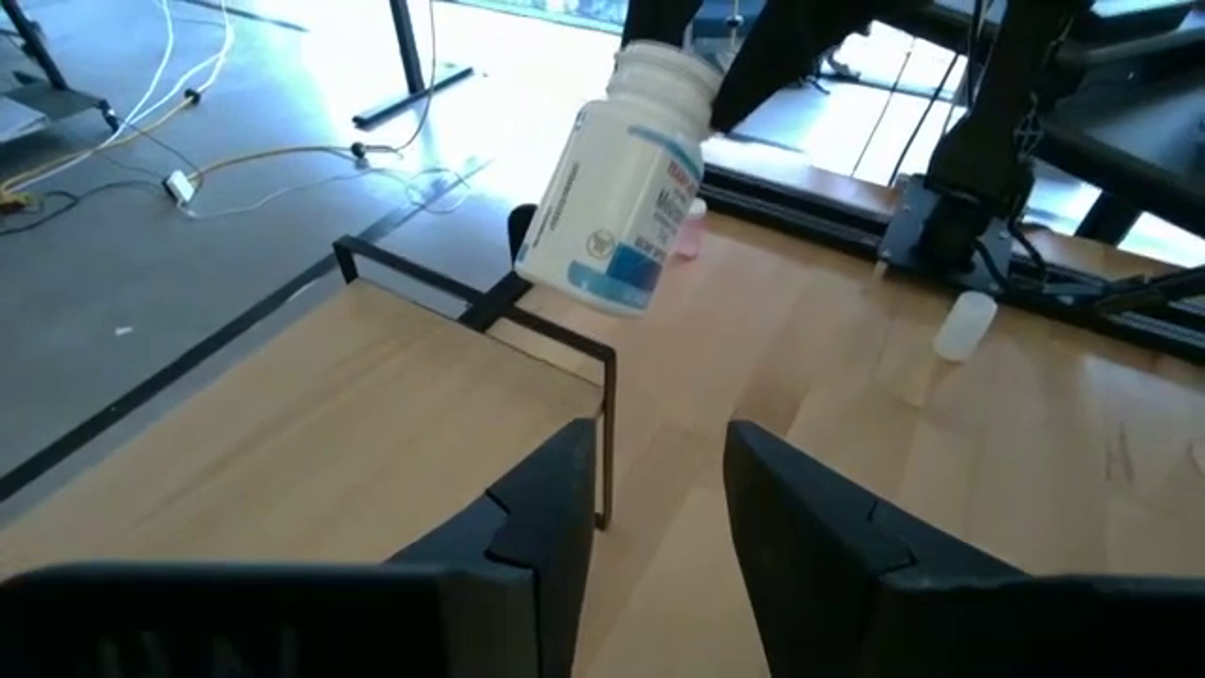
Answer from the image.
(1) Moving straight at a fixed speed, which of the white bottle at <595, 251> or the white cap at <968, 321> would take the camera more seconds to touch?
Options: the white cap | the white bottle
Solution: the white cap
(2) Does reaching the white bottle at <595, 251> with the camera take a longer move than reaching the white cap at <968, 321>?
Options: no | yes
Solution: no
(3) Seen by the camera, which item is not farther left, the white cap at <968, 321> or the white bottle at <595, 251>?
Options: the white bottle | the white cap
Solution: the white cap
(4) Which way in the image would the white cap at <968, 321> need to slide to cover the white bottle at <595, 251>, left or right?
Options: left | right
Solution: left
